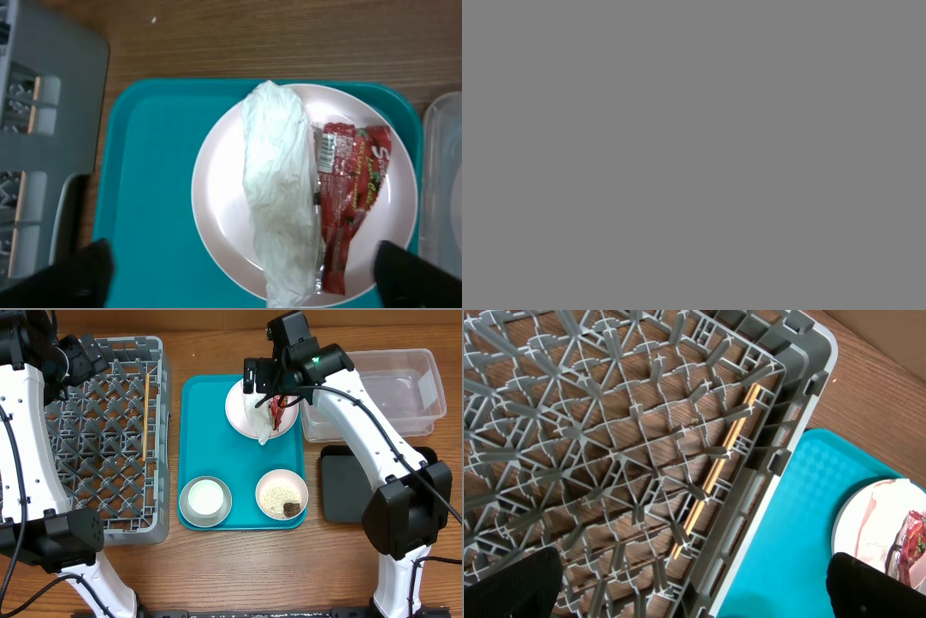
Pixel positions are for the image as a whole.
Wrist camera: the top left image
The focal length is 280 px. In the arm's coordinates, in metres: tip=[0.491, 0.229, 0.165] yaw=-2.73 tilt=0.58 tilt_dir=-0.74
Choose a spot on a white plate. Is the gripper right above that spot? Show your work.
White plate: at (219, 197)
Going straight down, the gripper lands at: (286, 211)
Gap right in the picture ≈ -0.063 m
Gap up in the picture ≈ 0.010 m
Picture right, in the arm's axes = (cos(yaw), sin(yaw)) = (cos(-2.73), sin(-2.73)) = (-0.916, -0.400)
Picture up, in the arm's axes = (-sin(yaw), cos(yaw)) = (0.400, -0.916)
Move = gap right × picture right + gap up × picture up = -0.063 × (-0.916, -0.400) + 0.010 × (0.400, -0.916) = (0.062, 0.016) m
Target = tip + move = (0.491, 0.229) + (0.062, 0.016) = (0.553, 0.245) m
Distance to move = √(0.062² + 0.016²) = 0.064 m
Lined up (within 0.02 m)? 0.064 ≥ 0.02, so no
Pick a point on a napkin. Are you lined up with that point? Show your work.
Napkin: at (276, 197)
Going straight down, the gripper lands at: (286, 211)
Gap right in the picture ≈ -0.009 m
Gap up in the picture ≈ 0.012 m
Picture right, in the arm's axes = (cos(yaw), sin(yaw)) = (cos(-2.73), sin(-2.73)) = (-0.916, -0.400)
Picture up, in the arm's axes = (-sin(yaw), cos(yaw)) = (0.400, -0.916)
Move = gap right × picture right + gap up × picture up = -0.009 × (-0.916, -0.400) + 0.012 × (0.400, -0.916) = (0.013, -0.007) m
Target = tip + move = (0.491, 0.229) + (0.013, -0.007) = (0.504, 0.222) m
Distance to move = √(0.013² + (-0.007)²) = 0.015 m
Lined up (within 0.02 m)? 0.015 < 0.02, so yes
